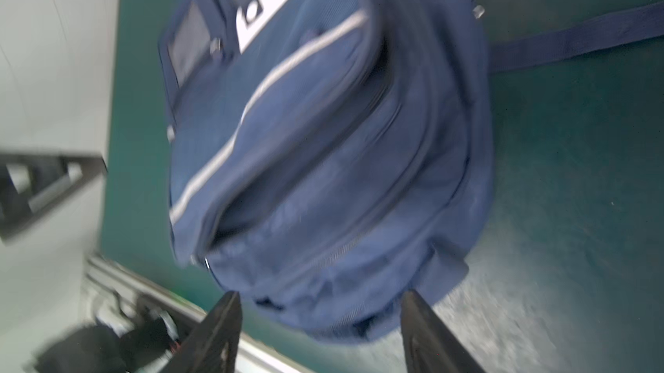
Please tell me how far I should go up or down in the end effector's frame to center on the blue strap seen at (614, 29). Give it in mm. Up 79 mm
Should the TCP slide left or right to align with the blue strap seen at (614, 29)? Right
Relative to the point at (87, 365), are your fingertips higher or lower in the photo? Higher
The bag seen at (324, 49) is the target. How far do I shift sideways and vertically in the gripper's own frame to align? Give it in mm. Right 7 mm and up 71 mm
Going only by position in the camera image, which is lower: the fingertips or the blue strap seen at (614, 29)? The fingertips
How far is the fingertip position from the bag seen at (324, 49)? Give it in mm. Approx. 123 mm
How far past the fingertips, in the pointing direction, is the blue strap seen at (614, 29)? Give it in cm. Approx. 15.0 cm
